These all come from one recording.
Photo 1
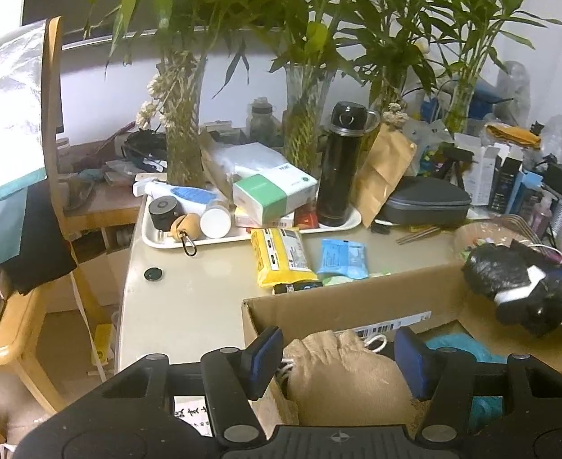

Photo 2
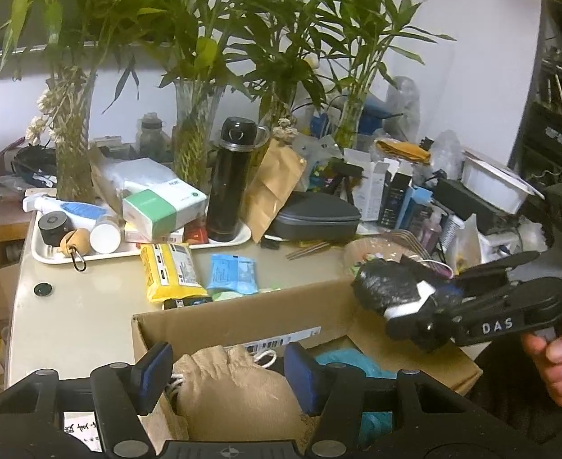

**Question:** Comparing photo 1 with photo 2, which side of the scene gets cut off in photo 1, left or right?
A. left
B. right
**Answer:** B

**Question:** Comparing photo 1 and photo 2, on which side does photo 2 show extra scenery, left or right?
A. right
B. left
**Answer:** A

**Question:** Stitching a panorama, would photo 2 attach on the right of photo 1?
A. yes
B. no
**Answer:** A

